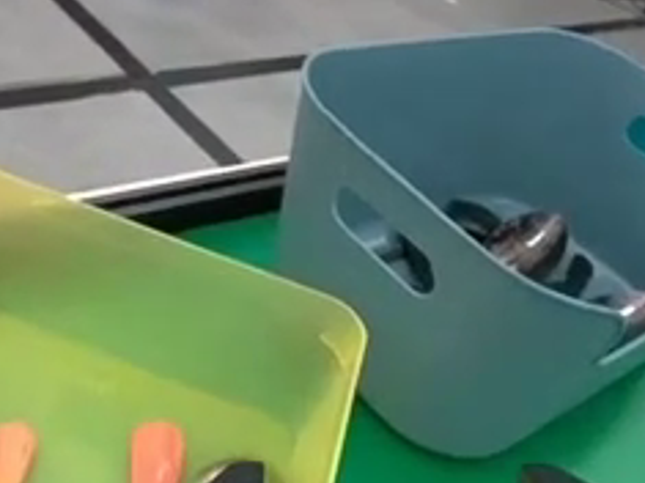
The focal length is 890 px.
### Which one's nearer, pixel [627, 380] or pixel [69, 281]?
Pixel [69, 281].

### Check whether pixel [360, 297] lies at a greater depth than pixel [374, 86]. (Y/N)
N.

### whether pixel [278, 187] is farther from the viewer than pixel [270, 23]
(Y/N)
N.

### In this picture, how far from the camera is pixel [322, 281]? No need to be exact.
16 in.

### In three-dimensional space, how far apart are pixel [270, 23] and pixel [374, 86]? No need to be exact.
90 in.

